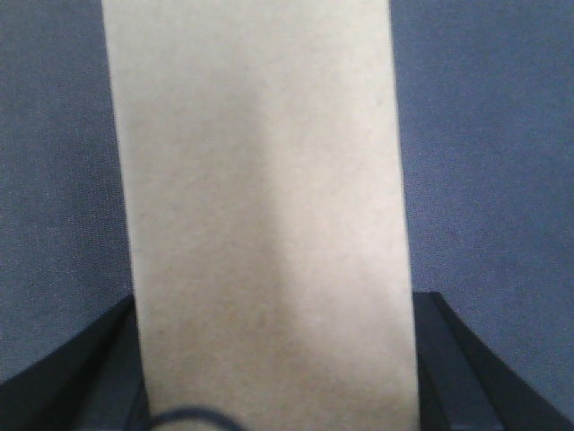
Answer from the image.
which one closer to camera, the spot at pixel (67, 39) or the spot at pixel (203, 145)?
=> The spot at pixel (203, 145)
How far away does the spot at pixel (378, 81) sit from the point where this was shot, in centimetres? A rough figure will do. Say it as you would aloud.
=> Eight centimetres
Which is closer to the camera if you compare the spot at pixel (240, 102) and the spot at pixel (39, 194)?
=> The spot at pixel (240, 102)
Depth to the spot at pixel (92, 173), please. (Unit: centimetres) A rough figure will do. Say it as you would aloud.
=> Thirty-two centimetres
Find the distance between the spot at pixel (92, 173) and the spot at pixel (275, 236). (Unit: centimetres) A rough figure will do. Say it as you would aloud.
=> Twenty-seven centimetres
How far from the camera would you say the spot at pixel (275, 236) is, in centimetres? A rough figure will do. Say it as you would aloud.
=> Eight centimetres
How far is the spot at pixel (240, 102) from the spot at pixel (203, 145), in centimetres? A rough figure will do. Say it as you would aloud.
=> One centimetre
